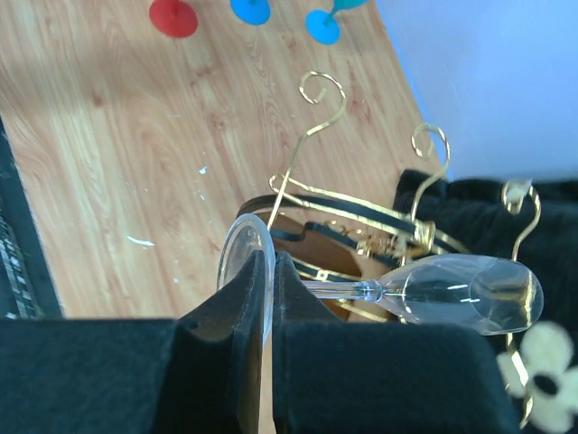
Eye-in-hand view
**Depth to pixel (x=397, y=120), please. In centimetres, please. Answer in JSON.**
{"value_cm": 70.8}

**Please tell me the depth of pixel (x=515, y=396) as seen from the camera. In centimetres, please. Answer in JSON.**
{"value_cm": 38.7}

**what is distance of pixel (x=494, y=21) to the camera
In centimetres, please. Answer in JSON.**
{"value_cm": 57.1}

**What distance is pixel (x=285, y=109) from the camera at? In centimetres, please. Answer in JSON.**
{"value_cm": 61.2}

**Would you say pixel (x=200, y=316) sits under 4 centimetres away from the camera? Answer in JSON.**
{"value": false}

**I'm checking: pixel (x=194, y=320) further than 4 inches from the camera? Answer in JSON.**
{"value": false}

